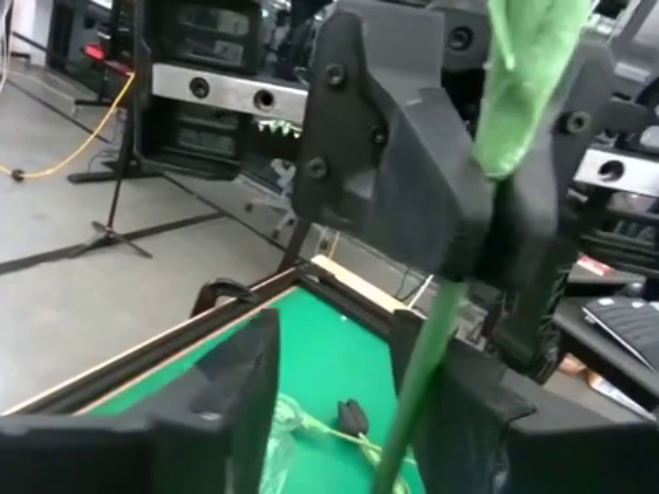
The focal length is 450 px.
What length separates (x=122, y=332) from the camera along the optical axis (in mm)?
1648

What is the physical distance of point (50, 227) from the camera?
6.686ft

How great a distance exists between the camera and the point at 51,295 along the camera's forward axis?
1.66 metres

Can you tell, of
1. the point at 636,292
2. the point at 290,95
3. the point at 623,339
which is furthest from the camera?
the point at 636,292

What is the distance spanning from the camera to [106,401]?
16.75 inches

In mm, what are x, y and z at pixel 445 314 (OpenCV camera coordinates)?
(19, 11, 74)

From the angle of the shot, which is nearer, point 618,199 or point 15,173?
point 618,199

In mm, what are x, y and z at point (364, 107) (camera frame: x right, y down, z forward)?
(8, -34, 111)

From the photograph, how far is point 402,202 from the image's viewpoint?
0.09 metres

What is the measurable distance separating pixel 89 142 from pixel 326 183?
3.45 meters

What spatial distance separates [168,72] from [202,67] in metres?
0.01

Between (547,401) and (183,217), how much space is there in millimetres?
2823

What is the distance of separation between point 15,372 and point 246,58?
1.58 meters

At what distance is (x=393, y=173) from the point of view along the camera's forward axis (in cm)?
9.0

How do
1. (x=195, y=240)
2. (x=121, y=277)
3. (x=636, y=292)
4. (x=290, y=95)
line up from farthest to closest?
(x=195, y=240), (x=121, y=277), (x=636, y=292), (x=290, y=95)

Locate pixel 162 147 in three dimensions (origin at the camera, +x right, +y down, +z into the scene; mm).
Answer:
(-53, -32, 137)

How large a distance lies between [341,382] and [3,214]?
208.6 centimetres

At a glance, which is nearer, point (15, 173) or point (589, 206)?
point (589, 206)

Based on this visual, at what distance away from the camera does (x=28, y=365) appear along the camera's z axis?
1344mm

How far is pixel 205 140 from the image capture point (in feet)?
0.46

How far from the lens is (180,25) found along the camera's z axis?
5.01 inches

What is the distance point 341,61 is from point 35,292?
6.274ft

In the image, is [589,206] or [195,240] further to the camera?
[195,240]
